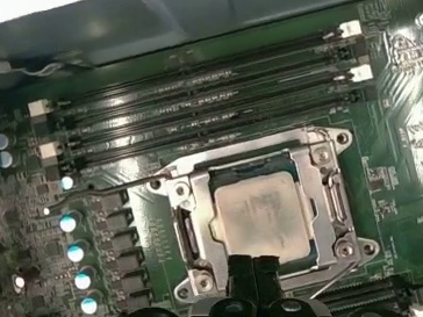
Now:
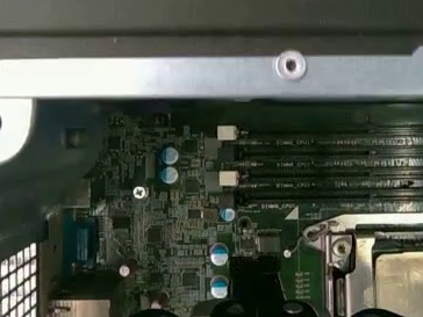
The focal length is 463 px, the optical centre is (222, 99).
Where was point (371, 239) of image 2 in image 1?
[206, 175]
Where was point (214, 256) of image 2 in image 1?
[62, 222]
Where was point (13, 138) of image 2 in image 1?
out of view
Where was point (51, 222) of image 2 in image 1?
out of view
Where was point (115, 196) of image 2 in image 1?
out of view
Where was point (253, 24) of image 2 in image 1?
moved
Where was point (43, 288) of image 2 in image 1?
out of view
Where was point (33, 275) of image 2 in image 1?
out of view
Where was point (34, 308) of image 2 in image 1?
out of view
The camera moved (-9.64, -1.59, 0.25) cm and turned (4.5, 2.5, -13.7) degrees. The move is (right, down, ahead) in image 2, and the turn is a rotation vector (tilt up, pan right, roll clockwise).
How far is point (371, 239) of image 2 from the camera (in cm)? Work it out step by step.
Match in image 1: (206, 175)
Lens distortion: small
With the camera's turn undone = (206, 175) rotated by (-4.5, -2.5, 13.7) degrees = (163, 204)
Disparity in x = 163 - 371 = -208 px
Pixels from centre = 163 - 222 = -59 px
Depth = (focal length · move right - pixels from centre · move ahead) / disparity = (463 · (-9.64) - (-59) · 0.25) / (-208) = (-4463.32 - (-14.75)) / (-208) = -4448.57 / (-208) = 21.4 cm
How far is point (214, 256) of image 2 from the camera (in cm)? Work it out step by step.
Match in image 1: (62, 222)
Lens distortion: small
With the camera's turn undone = (62, 222) rotated by (-4.5, -2.5, 13.7) degrees = (5, 218)
Disparity in x = 5 - 214 = -209 px
Pixels from centre = 5 - 222 = -217 px
Depth = (focal length · move right - pixels from centre · move ahead) / disparity = (463 · (-9.64) - (-217) · 0.25) / (-209) = (-4463.32 - (-54.25)) / (-209) = -4409.07 / (-209) = 21.1 cm
